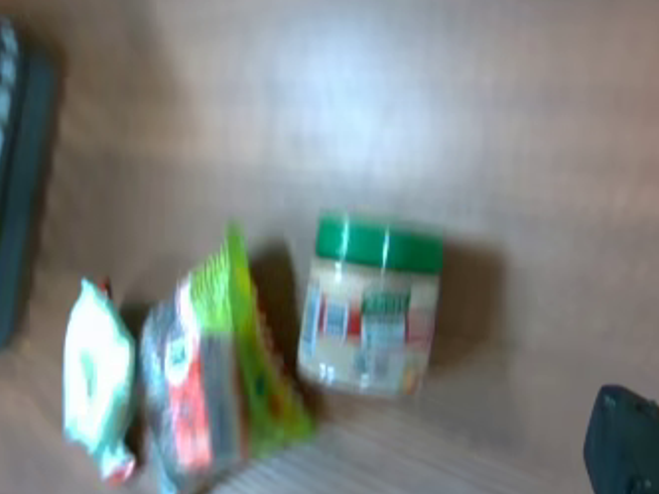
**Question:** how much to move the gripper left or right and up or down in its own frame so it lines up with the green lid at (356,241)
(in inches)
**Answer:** Right: 1.4 inches and down: 3.3 inches

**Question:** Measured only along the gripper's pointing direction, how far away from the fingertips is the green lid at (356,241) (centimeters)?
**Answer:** 19.9 centimeters

